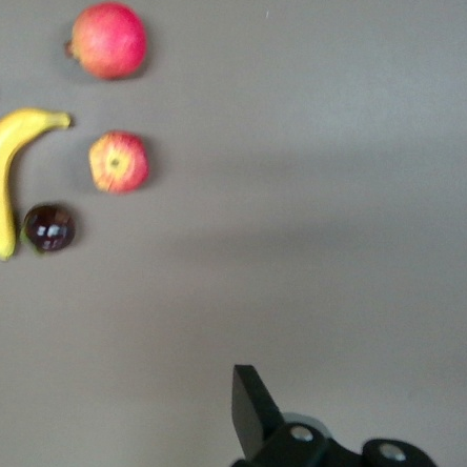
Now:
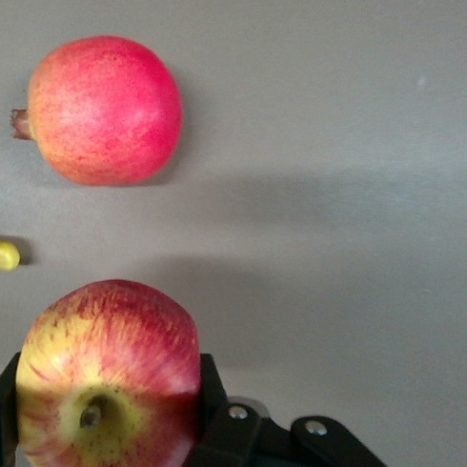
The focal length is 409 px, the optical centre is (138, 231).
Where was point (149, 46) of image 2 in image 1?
[128, 4]
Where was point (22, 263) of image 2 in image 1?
[71, 126]
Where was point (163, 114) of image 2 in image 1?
[136, 37]
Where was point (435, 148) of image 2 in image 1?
[277, 48]
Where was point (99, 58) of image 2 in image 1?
[106, 12]
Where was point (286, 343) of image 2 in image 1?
[209, 158]
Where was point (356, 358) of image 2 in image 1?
[245, 163]
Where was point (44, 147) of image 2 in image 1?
[83, 57]
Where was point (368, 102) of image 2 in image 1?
[242, 26]
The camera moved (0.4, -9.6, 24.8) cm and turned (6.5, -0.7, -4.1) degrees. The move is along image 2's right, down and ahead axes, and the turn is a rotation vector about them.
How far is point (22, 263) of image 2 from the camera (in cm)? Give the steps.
Same point in image 1: (71, 126)
Lens distortion: small
Without the rotation = (71, 126) rotated by (-6.5, 0.7, 4.1) degrees = (83, 170)
Disparity in y = 170 − 263 = -93 px
Pixels from centre = 170 − 231 = -61 px
Depth = (focal length × move down − pixels from centre × move ahead) ÷ disparity = (409 × (-9.6) − (-61) × 24.8) ÷ (-93) = (-3926.4 − (-1512.8)) ÷ (-93) = -2413.6 ÷ (-93) = 26.0 cm
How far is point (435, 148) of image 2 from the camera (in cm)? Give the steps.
Same point in image 1: (277, 48)
Lens distortion: too large to triangulate
Depth by eye ≈ 23.8 cm
